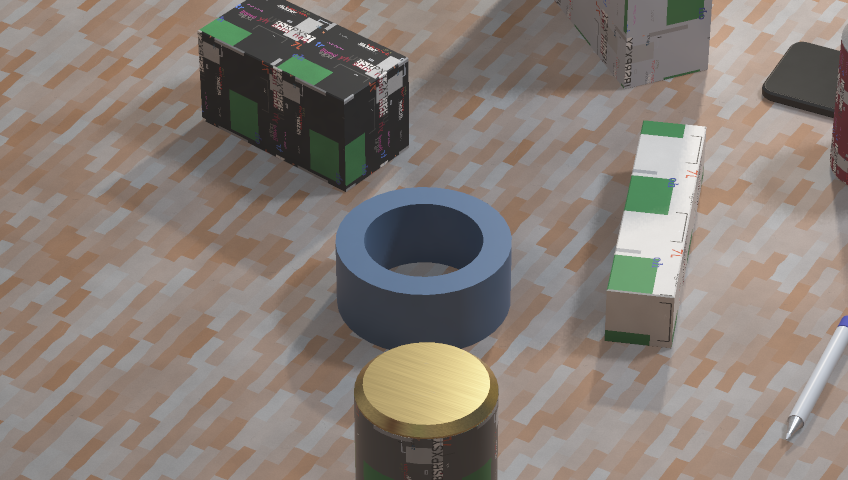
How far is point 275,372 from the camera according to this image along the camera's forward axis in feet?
6.44

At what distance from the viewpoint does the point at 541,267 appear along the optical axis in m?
2.05

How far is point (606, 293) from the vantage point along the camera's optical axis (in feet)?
6.64

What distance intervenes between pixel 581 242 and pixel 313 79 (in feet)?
0.68

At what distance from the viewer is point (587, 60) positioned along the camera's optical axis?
223.5 cm

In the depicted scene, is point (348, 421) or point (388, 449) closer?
point (388, 449)

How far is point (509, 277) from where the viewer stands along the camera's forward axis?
1.99 m

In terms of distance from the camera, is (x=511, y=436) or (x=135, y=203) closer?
(x=511, y=436)

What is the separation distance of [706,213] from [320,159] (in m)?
0.26

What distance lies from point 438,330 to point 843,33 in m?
0.35

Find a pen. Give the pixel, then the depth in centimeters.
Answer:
(818,378), 194.0 centimeters

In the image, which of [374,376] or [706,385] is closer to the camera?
[374,376]

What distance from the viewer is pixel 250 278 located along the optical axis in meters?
2.04

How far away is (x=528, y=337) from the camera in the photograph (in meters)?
1.99

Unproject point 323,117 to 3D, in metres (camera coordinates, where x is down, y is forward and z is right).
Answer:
(-0.082, 2.087, -0.067)

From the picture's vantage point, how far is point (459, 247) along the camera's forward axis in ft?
6.67

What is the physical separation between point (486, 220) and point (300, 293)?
5.12 inches

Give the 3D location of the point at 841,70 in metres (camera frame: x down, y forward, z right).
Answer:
(-0.112, 2.073, 0.276)
